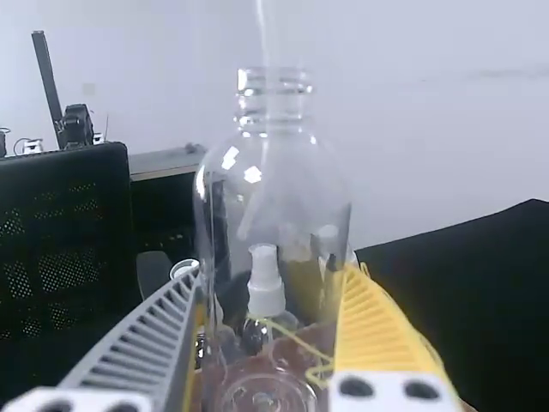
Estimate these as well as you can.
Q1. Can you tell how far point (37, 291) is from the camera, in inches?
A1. 18.5 in.

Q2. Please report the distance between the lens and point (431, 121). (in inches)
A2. 31.8 in.

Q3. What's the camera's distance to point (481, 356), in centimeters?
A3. 42.4 cm.

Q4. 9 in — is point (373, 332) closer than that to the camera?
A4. Yes.

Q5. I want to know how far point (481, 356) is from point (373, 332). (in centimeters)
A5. 41.3 cm.

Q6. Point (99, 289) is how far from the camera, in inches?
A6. 19.2 in.

